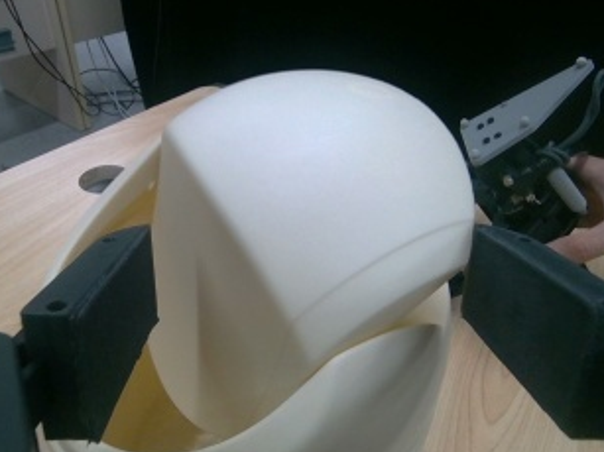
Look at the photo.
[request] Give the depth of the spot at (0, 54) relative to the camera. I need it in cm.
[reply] 124.0 centimeters
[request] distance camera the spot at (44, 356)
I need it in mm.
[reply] 61 millimeters
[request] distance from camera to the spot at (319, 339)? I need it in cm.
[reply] 9.3 centimeters
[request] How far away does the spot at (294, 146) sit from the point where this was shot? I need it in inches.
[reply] 3.5 inches
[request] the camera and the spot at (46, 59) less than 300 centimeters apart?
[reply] Yes
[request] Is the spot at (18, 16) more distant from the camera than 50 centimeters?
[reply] Yes
